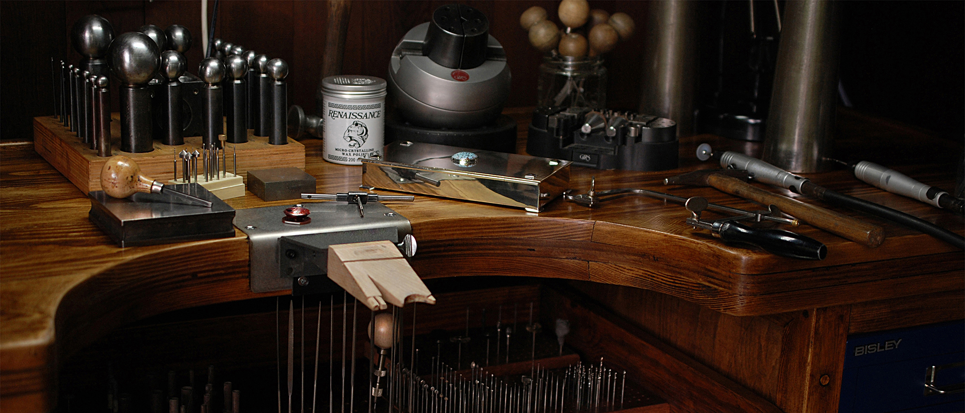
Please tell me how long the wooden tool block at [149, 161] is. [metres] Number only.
0.26

